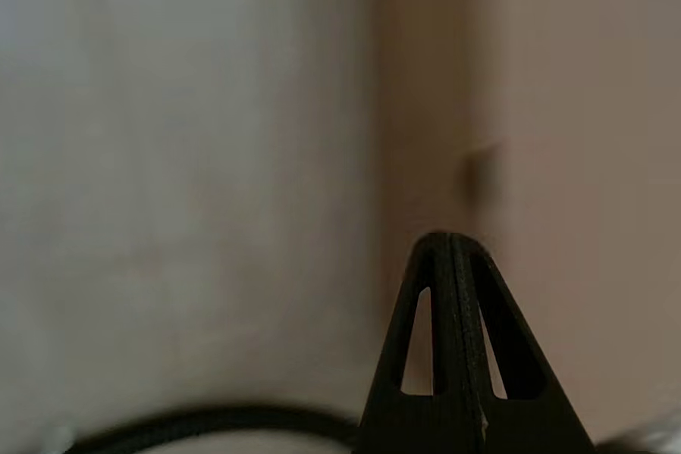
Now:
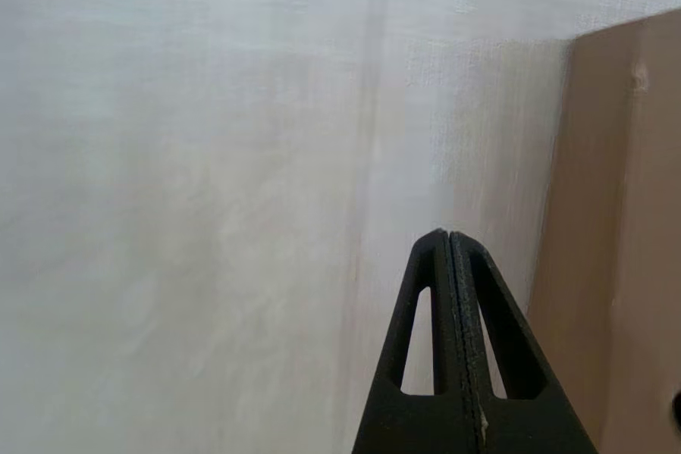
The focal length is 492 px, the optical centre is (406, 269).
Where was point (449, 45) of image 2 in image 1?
out of view
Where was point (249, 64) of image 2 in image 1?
out of view
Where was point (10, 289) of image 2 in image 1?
out of view
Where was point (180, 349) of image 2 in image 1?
out of view
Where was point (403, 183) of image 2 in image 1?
out of view
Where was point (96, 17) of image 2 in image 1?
out of view
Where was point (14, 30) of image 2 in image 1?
out of view
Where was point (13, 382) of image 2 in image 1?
out of view
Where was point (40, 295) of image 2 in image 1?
out of view
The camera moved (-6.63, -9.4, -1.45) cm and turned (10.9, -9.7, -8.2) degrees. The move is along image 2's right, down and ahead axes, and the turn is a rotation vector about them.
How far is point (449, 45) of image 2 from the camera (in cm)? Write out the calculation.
Same point in image 1: out of view, so can't triangulate
Depth by eye ~ 27.3 cm
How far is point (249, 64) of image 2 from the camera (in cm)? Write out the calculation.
Same point in image 1: out of view, so can't triangulate
Depth by eye ~ 25.2 cm
